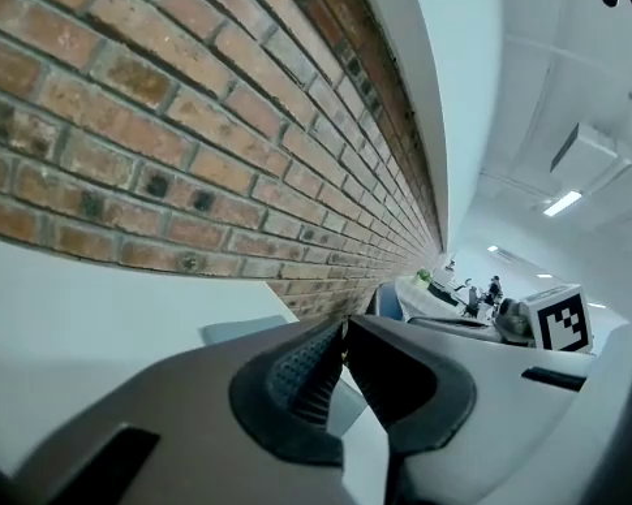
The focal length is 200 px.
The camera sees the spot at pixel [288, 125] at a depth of 0.332 meters.
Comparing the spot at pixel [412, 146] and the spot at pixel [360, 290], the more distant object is the spot at pixel [360, 290].
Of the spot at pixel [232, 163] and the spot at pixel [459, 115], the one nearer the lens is the spot at pixel [232, 163].
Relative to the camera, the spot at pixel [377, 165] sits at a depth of 0.600 meters.
